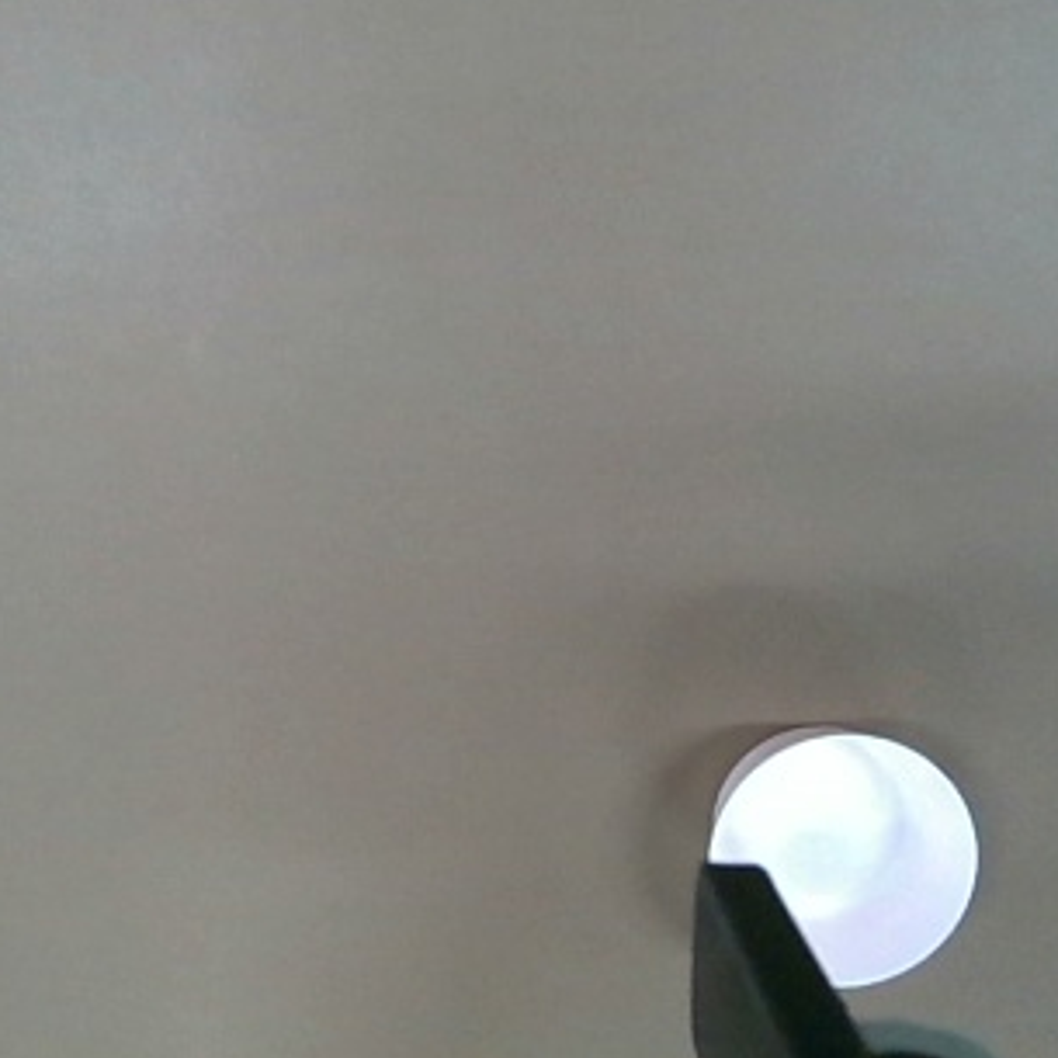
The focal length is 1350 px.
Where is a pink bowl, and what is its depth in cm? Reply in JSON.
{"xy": [848, 855], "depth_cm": 64.1}
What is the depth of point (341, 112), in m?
0.60
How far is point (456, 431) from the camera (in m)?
0.62
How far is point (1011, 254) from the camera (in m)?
0.60
